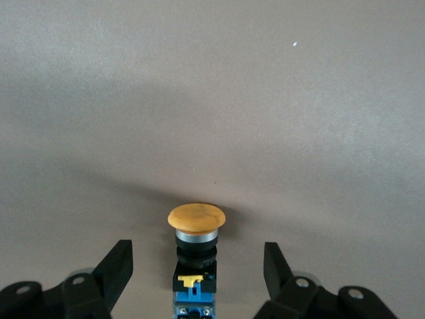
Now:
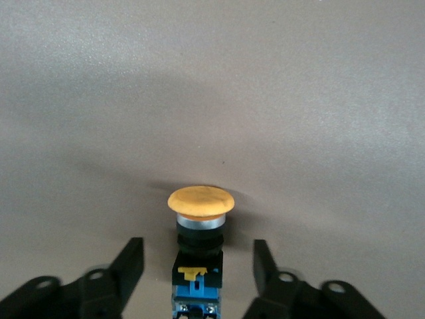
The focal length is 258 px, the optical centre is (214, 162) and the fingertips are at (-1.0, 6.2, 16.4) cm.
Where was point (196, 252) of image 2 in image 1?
[193, 262]
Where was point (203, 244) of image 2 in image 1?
[199, 255]
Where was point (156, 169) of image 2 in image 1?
[152, 178]
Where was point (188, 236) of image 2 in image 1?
[186, 248]
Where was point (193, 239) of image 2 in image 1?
[190, 251]
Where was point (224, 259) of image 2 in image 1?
[217, 267]
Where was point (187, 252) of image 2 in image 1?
[185, 262]
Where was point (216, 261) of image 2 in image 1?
[211, 269]
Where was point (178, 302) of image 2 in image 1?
[178, 307]
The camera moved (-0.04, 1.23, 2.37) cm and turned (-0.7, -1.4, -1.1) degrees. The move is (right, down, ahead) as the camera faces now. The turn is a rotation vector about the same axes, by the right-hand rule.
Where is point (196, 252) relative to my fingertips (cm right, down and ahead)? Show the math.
In image 1: (193, 262)
Lens distortion: small
Without the rotation = (193, 262) rotated by (0.7, 1.4, 1.1) degrees = (198, 258)
Disparity in y = 258 - 252 = 6 px, too small to triangulate
Depth by eye ≈ 14.5 cm
Right of the camera = (x - centre x) · depth / focal length = (196 - 214) · 14.5 / 258 = -1.0 cm
Down from the camera = (y - centre y) · depth / focal length = (252 - 162) · 14.5 / 258 = 5.1 cm
From the fingertips = (right, down, depth) - fingertips = (-1.0, 5.1, 14.5) - (-1.0, 6.2, 16.4) = (0.0, -1.1, -1.9) cm
If I closed now, would that point be between the fingertips? maybe
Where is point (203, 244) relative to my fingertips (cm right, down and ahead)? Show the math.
In image 1: (199, 255)
Lens distortion: small
Without the rotation = (199, 255) rotated by (0.7, 1.4, 1.1) degrees = (204, 251)
Disparity in y = 251 - 244 = 7 px, too small to triangulate
Depth by eye ≈ 14.5 cm
Right of the camera = (x - centre x) · depth / focal length = (203 - 214) · 14.5 / 258 = -0.6 cm
Down from the camera = (y - centre y) · depth / focal length = (244 - 162) · 14.5 / 258 = 4.6 cm
From the fingertips = (right, down, depth) - fingertips = (-0.6, 4.6, 14.5) - (-1.0, 6.2, 16.4) = (0.4, -1.6, -1.9) cm
If I closed now, would that point be between the fingertips? maybe
